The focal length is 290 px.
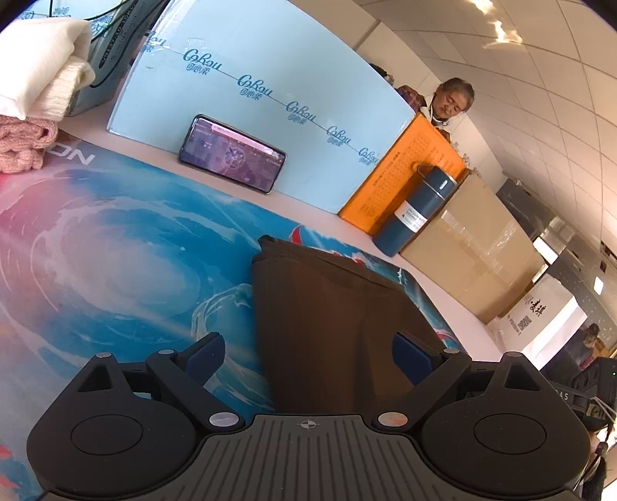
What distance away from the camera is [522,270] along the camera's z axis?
2.270ft

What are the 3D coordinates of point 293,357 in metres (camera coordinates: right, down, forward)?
(-0.012, 0.064, 0.194)

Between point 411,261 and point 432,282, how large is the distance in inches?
3.22

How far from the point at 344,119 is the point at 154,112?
1.017 feet

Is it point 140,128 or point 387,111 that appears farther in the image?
point 387,111

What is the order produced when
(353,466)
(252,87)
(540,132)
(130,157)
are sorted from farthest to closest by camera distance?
(540,132) → (252,87) → (130,157) → (353,466)

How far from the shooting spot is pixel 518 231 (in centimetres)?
64.0

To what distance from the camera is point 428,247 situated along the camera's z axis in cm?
68.1

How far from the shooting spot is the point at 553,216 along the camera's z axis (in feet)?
13.579

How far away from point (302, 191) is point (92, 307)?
43.9 centimetres

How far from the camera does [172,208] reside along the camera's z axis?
0.272m

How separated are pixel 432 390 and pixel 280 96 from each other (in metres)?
0.429

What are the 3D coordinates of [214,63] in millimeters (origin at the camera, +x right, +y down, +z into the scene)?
(-129, -273, 301)

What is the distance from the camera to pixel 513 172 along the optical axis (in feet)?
15.062

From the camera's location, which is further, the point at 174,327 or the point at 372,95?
the point at 372,95

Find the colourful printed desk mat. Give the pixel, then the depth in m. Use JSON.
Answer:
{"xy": [77, 216], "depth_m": 0.178}

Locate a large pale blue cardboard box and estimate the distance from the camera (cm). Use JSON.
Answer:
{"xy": [262, 100], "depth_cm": 37.2}

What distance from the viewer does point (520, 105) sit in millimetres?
2422

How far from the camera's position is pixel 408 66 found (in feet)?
11.443
